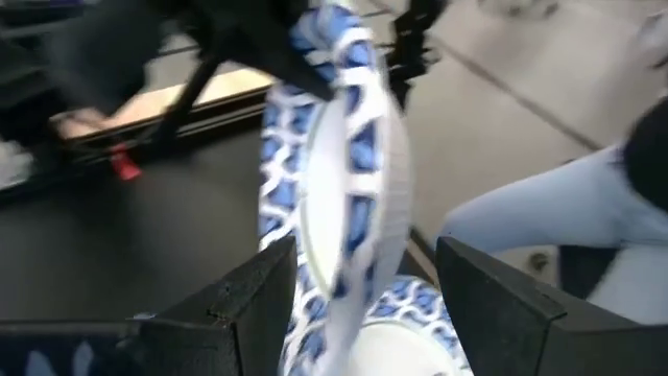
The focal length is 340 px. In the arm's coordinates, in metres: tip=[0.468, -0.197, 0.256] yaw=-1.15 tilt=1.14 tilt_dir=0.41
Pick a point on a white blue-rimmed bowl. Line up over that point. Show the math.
White blue-rimmed bowl: at (335, 191)
Spot straight below the gripper: (362, 290)
Gap right in the picture ≈ -0.011 m
Gap up in the picture ≈ 0.089 m
Picture right, in the arm's axes = (cos(yaw), sin(yaw)) = (cos(-1.15), sin(-1.15)) = (0.408, -0.913)
Picture up, in the arm's axes = (-sin(yaw), cos(yaw)) = (0.913, 0.408)
Move = gap right · picture right + gap up · picture up = -0.011 · (0.408, -0.913) + 0.089 · (0.913, 0.408) = (0.077, 0.046) m
New position = tip + move = (0.468, -0.197) + (0.077, 0.046) = (0.545, -0.151) m
Length of the move = √(0.077² + 0.046²) = 0.090 m
Lined up before the move (within 0.02 m)? 0.090 ≥ 0.02, so no
